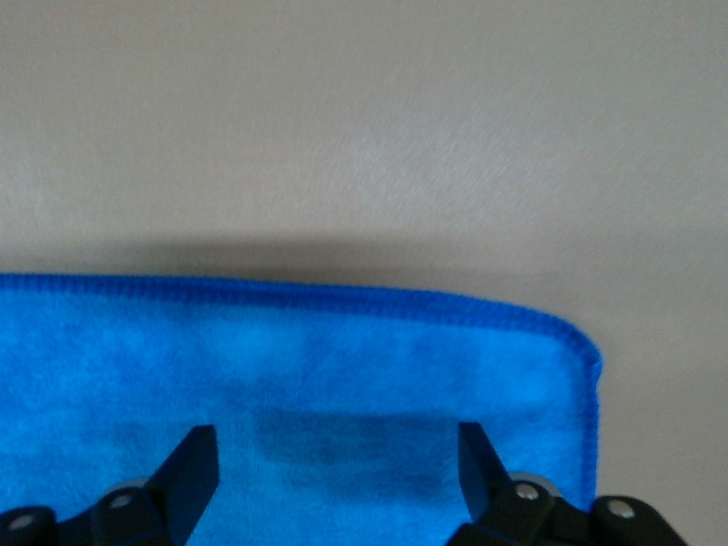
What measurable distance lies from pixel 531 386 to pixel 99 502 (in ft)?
0.46

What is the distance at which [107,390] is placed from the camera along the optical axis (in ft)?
0.53

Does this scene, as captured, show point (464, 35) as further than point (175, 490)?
Yes

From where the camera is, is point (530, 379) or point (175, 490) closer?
point (175, 490)

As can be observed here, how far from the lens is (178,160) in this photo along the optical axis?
15.6cm

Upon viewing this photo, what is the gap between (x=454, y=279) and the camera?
0.535ft

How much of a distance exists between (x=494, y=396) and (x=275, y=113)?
0.429 feet

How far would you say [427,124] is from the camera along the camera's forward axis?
0.514 ft

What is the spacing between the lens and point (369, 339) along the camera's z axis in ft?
0.53

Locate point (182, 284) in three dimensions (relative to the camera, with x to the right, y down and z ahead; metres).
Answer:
(-0.067, 0.004, 0.159)

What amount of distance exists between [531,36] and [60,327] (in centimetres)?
20.0

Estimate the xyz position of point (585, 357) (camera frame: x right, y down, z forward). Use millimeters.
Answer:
(82, 31, 164)

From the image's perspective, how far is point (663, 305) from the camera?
0.546ft

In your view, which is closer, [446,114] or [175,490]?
[175,490]

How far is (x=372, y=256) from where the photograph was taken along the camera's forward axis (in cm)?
16.1

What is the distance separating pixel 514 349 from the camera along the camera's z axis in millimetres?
164

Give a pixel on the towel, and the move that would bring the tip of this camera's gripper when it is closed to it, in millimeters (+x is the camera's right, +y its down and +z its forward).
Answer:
(284, 364), offset (-20, -26, 0)

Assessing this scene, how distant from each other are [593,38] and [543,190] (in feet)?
0.18
